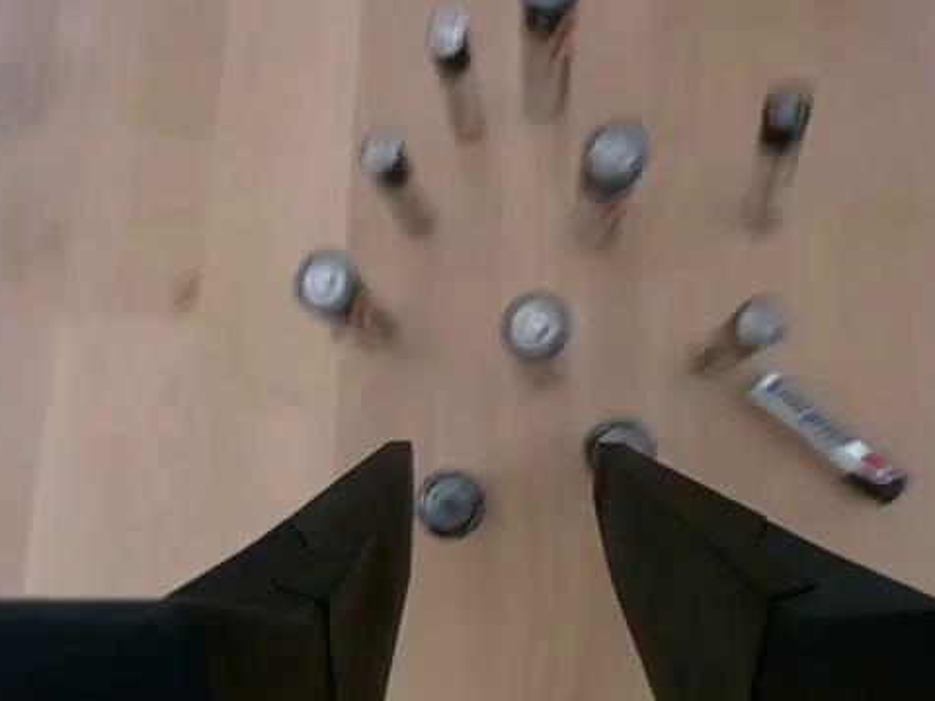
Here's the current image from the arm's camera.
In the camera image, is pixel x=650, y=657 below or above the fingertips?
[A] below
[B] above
A
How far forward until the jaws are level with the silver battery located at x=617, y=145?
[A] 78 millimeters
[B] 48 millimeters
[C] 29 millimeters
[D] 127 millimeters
B
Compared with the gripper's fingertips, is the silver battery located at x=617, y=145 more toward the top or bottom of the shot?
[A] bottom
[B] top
B
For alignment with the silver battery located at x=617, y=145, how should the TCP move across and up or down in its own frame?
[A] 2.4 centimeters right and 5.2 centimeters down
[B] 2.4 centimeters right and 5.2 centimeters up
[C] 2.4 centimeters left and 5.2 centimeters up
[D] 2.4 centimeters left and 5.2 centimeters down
B
